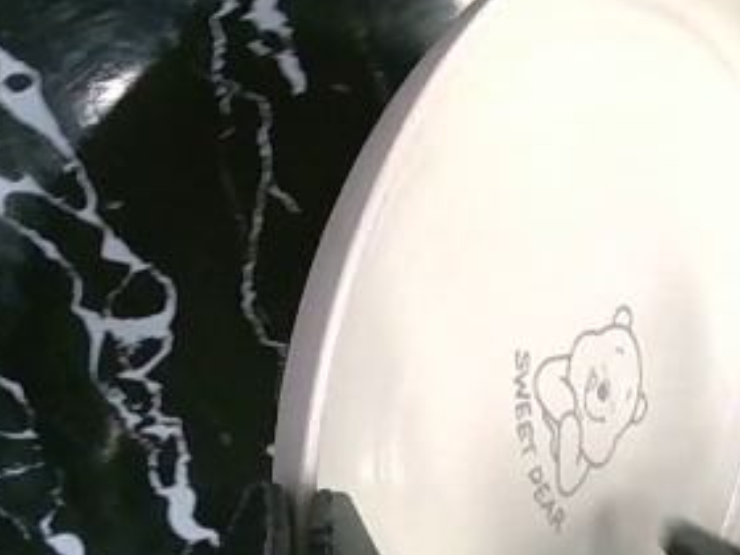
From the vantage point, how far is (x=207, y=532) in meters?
0.291

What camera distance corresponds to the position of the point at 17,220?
258 millimetres

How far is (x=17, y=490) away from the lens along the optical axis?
0.267 metres

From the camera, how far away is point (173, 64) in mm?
268

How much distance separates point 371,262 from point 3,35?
134mm

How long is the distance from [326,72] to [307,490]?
175 mm

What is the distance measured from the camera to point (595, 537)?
0.750 feet

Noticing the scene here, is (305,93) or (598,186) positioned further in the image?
(305,93)

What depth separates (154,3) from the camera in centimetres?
26.4

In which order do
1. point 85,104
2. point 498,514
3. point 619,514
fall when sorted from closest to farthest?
point 498,514 < point 619,514 < point 85,104

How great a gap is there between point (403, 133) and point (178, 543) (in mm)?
177

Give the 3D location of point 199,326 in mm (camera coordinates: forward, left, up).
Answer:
(281, 47, -14)

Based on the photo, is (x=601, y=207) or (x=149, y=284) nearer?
(x=601, y=207)

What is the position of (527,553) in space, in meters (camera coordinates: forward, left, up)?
(0.213, -0.033, -0.058)

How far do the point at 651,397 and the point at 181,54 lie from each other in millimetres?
145

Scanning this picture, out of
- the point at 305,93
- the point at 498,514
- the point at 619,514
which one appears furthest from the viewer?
the point at 305,93

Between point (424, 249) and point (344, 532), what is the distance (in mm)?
73

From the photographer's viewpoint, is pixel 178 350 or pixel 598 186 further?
pixel 178 350

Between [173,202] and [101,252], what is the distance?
0.023 m

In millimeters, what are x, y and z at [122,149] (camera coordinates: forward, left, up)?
(266, 64, 33)

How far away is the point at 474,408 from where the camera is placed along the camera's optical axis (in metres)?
0.196

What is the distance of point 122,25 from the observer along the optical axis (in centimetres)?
26.2

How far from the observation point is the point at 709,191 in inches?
9.27
